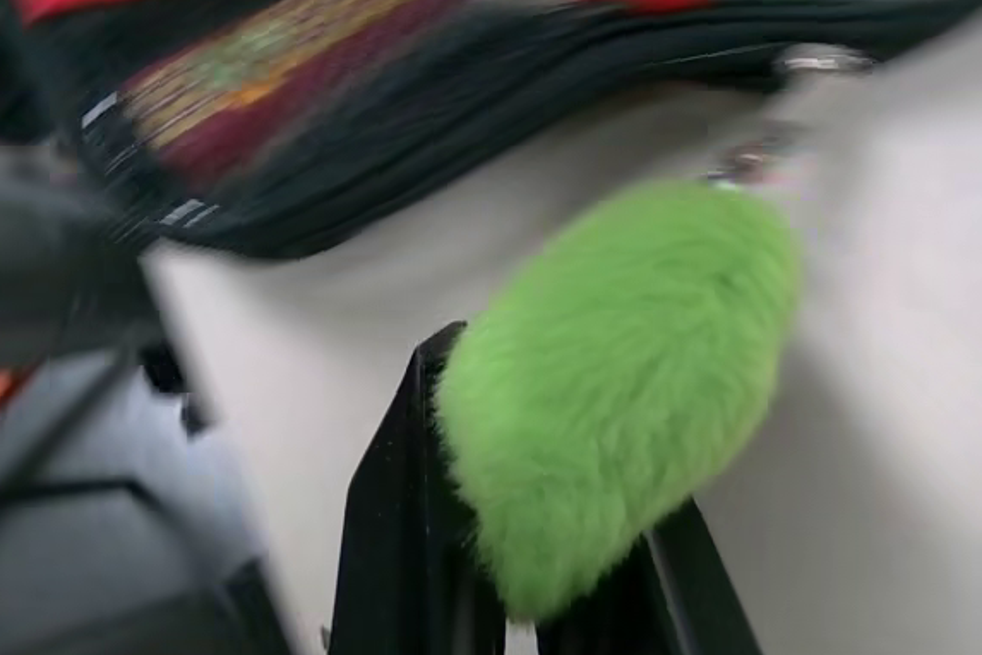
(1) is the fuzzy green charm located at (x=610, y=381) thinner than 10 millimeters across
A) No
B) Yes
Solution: A
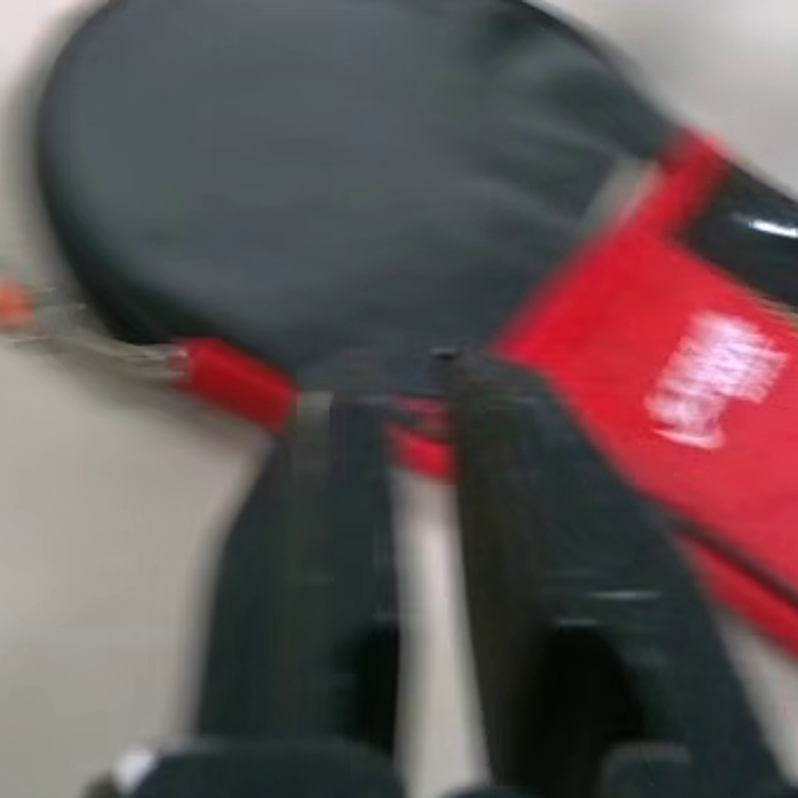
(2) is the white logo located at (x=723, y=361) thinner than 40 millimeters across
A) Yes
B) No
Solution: A
